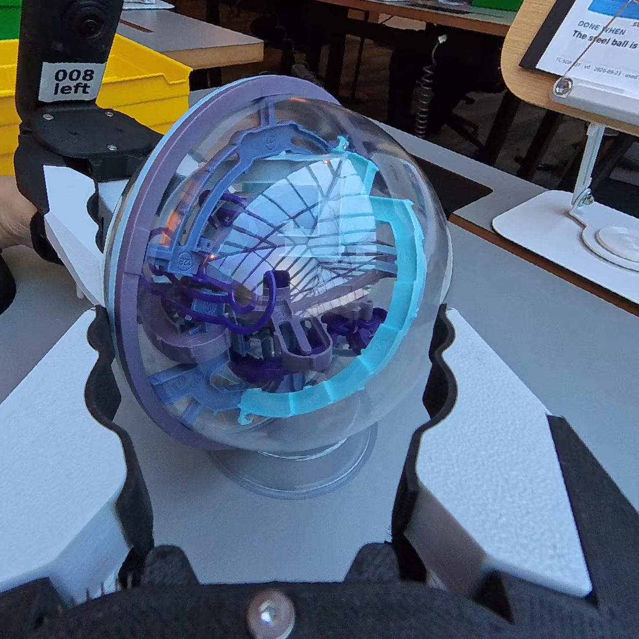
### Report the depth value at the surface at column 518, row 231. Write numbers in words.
forty-six centimetres

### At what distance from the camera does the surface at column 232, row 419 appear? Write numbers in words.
fifteen centimetres

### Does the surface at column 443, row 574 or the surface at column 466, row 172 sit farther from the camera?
the surface at column 466, row 172

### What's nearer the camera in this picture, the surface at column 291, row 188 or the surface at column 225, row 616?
the surface at column 225, row 616

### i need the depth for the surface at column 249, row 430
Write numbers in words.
fifteen centimetres

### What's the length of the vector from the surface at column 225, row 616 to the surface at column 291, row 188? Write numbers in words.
twelve centimetres

